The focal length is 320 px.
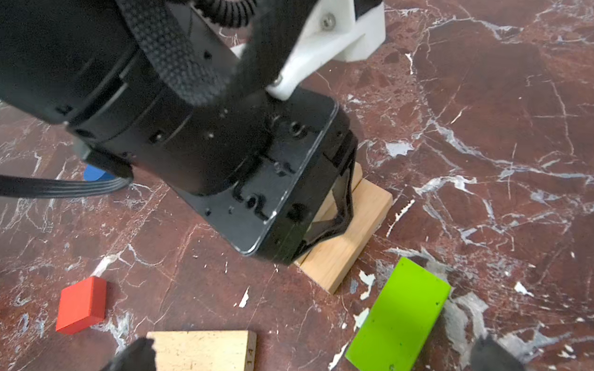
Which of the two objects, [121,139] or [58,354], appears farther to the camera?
[58,354]

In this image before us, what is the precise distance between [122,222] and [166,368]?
14.2cm

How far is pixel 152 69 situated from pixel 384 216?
177mm

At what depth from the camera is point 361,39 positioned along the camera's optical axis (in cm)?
15.5

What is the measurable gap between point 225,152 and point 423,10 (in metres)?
0.298

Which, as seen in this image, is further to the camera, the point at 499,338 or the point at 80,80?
the point at 499,338

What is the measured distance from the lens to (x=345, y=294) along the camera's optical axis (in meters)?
0.212

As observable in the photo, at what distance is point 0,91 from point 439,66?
0.292 m

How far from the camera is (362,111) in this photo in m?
0.280

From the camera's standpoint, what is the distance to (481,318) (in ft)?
0.601

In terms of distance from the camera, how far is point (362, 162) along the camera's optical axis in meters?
0.255

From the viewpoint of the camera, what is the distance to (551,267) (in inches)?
7.22

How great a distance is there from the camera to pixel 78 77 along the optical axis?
8.4cm

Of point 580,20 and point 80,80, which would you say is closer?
point 80,80

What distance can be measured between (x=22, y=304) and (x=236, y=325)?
0.209 meters

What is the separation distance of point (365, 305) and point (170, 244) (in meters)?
0.166

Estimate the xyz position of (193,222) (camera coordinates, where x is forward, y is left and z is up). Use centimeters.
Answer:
(27.7, 8.7, -2.9)

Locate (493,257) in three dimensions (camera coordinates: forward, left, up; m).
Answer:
(0.195, -0.123, -0.041)

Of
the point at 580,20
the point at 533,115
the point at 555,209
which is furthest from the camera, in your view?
the point at 580,20

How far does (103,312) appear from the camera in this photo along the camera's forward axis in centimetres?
25.9

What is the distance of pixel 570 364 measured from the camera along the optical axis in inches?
6.38

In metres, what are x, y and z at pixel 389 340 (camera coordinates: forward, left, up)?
(0.167, -0.048, -0.075)

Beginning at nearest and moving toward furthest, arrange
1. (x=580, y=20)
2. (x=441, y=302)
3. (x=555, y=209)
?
(x=441, y=302), (x=555, y=209), (x=580, y=20)
